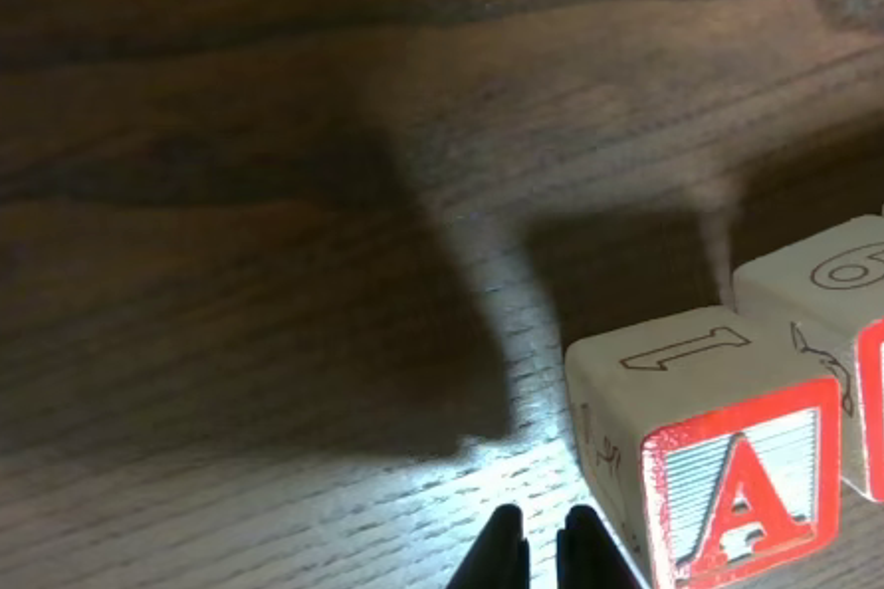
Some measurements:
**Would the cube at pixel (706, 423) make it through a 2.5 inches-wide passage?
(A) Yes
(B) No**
A

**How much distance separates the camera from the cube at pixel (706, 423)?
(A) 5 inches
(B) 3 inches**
B

